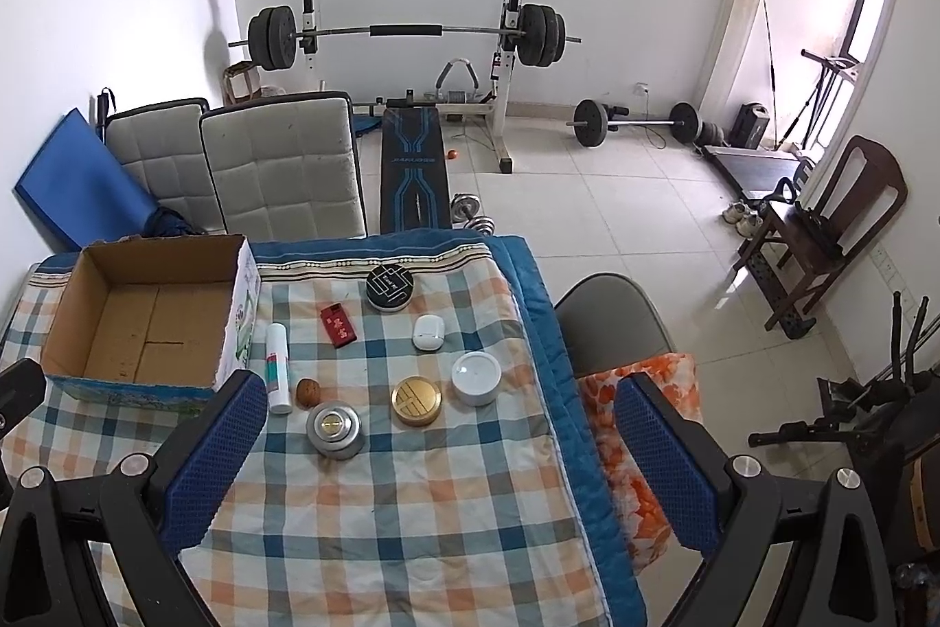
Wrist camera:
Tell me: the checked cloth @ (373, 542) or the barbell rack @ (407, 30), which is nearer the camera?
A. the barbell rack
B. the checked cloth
B

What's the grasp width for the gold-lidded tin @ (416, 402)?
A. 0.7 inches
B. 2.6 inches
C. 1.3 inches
B

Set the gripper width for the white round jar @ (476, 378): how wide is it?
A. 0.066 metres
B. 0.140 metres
A

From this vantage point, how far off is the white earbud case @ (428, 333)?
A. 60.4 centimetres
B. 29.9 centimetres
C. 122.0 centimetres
A

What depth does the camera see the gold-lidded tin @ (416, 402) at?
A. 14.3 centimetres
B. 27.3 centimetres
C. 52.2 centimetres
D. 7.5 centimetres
C

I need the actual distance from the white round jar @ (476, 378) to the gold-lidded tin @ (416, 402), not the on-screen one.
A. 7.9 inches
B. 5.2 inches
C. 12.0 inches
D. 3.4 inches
D

